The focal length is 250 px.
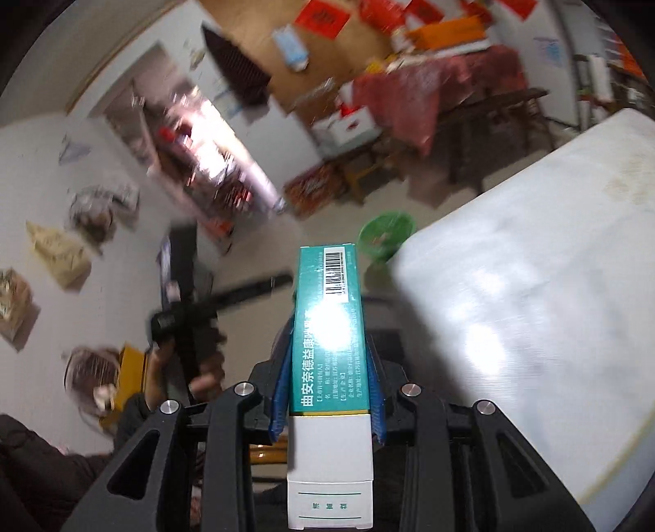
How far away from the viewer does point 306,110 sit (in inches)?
60.78

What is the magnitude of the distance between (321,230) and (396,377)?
170.3 cm

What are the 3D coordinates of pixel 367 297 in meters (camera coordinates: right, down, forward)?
(0.065, 0.031, 0.426)

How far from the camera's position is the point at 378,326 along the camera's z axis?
1.563 ft

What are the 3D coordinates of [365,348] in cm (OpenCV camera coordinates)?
(1.6, 3.0, 10.7)

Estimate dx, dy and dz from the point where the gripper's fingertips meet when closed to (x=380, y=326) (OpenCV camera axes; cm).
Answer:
(9.7, 5.4, 34.1)

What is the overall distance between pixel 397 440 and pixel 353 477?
1.13 inches

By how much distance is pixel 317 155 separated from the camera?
1861mm

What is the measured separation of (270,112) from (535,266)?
196.7 centimetres

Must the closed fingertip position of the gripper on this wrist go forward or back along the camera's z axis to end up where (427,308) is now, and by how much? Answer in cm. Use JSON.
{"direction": "forward", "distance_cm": 4.1}

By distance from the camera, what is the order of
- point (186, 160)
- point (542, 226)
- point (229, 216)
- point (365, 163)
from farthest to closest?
point (229, 216), point (186, 160), point (365, 163), point (542, 226)

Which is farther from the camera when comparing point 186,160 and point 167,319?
point 186,160

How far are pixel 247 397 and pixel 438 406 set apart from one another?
61 mm

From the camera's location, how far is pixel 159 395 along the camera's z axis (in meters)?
0.192

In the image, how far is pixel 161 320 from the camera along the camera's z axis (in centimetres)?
18.4

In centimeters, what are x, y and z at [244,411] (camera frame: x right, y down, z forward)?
(-2.8, 4.3, 7.0)

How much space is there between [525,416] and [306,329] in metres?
0.132

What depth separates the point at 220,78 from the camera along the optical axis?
4.113ft

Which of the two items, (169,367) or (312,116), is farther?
(312,116)

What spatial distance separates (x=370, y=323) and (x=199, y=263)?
2022 mm

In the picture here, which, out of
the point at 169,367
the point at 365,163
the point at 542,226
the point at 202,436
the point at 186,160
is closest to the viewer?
the point at 202,436

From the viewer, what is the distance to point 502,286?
14.8cm

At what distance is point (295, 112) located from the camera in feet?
5.215

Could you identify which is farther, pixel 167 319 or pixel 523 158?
pixel 523 158

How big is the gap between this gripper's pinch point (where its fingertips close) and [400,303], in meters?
0.090

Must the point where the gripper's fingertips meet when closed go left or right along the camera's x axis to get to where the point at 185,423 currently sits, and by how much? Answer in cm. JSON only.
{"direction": "left", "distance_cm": 4.8}

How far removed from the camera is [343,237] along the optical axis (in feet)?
5.133
